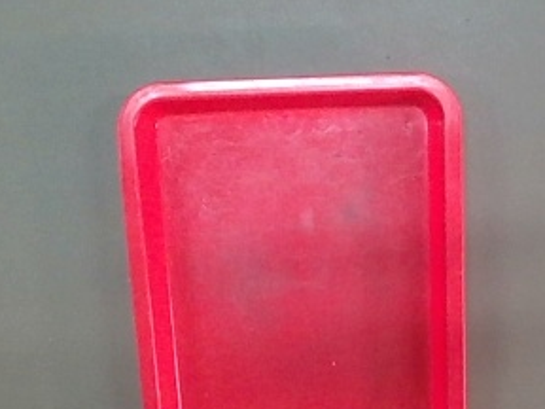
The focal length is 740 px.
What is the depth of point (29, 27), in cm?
57.4
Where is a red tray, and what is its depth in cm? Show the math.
Location: (296, 205)
Opposite edges: (133, 287), (462, 274)
Apparent span = sqrt((462 - 133)^2 + (287 - 274)^2) = 329 px
Real span ≈ 26.3 cm
Depth = focal length * real span / apparent span = 740 * 26.3 / 329 = 59.2 cm
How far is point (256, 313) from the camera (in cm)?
61.6
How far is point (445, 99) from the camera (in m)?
0.559
